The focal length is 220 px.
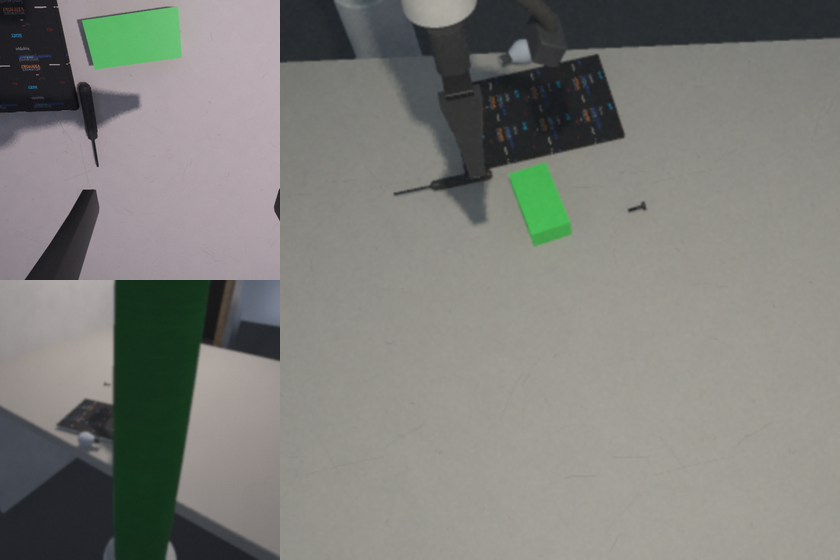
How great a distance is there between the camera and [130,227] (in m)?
0.38

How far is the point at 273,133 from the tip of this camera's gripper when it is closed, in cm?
23.5

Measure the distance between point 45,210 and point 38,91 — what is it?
7.84 inches

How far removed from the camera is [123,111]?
0.27 m

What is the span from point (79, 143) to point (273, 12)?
0.867 feet

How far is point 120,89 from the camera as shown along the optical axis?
0.852 ft

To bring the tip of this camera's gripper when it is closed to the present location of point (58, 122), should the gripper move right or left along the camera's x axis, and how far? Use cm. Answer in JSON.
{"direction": "left", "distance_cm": 12.2}

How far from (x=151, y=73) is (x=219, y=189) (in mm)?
201

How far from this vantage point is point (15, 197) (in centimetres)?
35.2

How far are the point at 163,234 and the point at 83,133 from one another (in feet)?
0.74

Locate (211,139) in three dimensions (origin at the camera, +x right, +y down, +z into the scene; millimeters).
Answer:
(94, 0, 287)

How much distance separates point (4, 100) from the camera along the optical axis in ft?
0.86

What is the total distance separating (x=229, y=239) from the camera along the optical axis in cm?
38.6

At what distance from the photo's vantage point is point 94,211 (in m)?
0.10

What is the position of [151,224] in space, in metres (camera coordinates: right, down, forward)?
(0.020, 0.142, 0.374)

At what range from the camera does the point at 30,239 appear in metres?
0.40

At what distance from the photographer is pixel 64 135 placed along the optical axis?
11.57 inches

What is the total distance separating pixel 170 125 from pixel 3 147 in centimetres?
21.9

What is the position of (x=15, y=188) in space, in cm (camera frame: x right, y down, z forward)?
(-18.2, 7.1, 34.3)

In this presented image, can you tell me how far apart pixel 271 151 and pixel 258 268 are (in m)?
0.28
